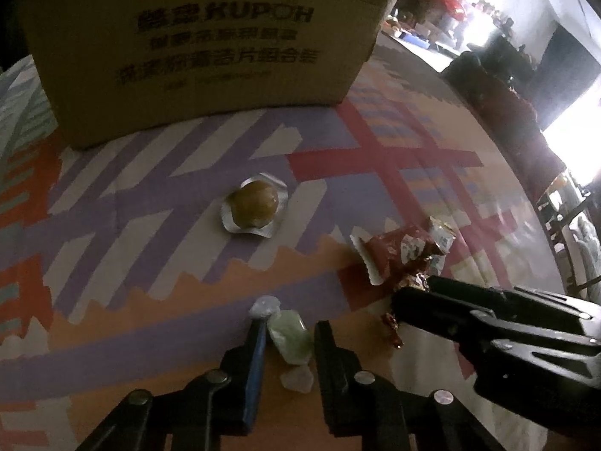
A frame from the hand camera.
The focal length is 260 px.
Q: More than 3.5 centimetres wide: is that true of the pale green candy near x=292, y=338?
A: No
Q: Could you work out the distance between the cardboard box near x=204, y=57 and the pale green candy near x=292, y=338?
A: 16.9 centimetres
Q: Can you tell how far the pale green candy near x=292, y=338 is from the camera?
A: 11.7 centimetres
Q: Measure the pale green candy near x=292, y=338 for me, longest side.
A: 2.9 centimetres
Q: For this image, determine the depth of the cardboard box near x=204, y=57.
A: 11.8 centimetres
